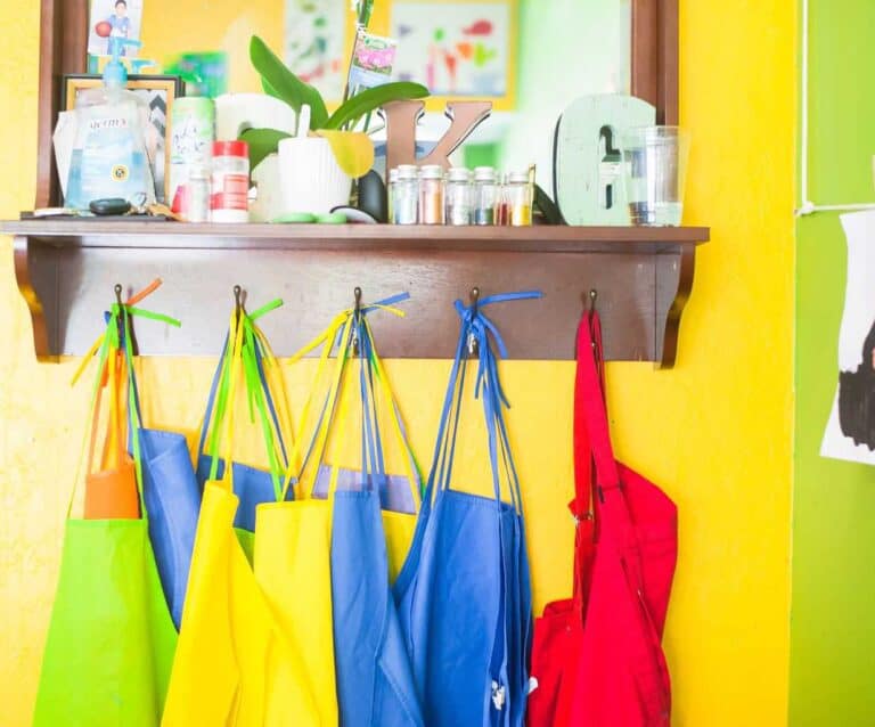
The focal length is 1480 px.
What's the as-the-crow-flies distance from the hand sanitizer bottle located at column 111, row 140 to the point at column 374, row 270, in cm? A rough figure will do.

About 34 cm.

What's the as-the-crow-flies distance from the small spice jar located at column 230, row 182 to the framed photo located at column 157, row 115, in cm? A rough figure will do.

About 16 cm.

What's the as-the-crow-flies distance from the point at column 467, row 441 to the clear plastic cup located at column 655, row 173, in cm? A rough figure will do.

About 39 cm.

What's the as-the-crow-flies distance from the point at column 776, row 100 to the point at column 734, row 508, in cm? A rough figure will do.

About 50 cm.

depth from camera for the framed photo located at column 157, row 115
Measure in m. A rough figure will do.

About 1.73 m.

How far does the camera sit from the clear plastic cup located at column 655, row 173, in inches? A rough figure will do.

About 65 in.

